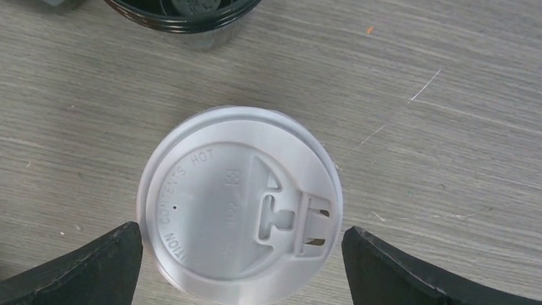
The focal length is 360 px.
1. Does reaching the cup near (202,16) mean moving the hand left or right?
left
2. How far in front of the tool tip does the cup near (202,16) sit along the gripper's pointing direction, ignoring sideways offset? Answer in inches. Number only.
2.2
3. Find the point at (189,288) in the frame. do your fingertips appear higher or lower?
higher
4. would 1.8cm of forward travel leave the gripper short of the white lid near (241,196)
no
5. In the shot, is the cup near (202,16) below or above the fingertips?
above
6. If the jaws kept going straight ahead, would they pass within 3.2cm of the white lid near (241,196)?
yes
